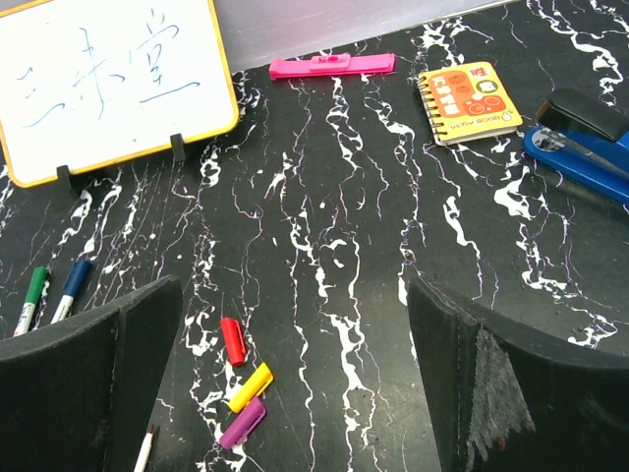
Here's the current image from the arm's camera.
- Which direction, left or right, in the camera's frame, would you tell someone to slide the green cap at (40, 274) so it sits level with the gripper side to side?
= right
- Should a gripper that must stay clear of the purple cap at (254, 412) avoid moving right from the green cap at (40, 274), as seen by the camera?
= yes
